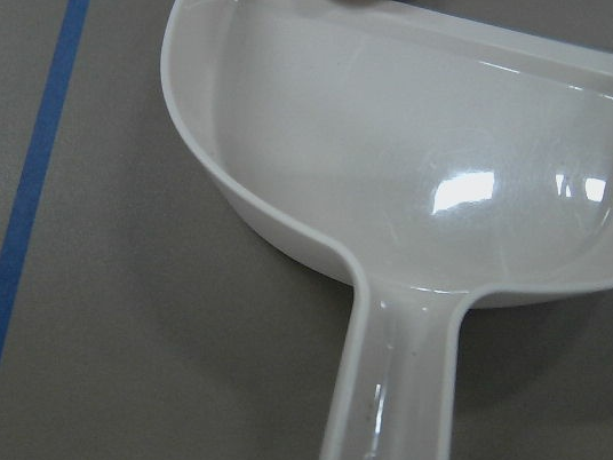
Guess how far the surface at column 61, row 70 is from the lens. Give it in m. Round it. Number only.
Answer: 0.25
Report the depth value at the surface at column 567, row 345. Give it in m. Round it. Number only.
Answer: 0.22
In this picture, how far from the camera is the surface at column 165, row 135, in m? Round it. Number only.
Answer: 0.24
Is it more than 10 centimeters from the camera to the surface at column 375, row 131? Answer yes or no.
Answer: yes
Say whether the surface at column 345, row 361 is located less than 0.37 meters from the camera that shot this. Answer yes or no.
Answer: yes
